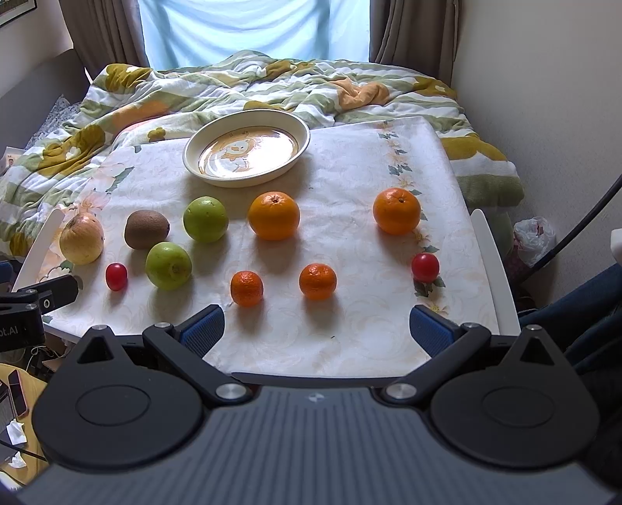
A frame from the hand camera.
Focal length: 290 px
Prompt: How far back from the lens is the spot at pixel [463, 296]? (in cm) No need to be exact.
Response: The camera is 28 cm from the spot at pixel [463, 296].

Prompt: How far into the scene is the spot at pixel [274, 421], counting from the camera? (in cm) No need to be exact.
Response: Its depth is about 5 cm.

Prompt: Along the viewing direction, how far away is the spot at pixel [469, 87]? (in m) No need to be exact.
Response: The camera is 1.02 m from the spot at pixel [469, 87].

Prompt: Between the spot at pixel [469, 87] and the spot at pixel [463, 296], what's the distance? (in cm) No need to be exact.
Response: I'd say 117 cm.

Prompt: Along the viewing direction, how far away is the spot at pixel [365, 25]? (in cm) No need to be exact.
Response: It's 123 cm away.

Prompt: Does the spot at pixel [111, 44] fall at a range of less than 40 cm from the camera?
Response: no

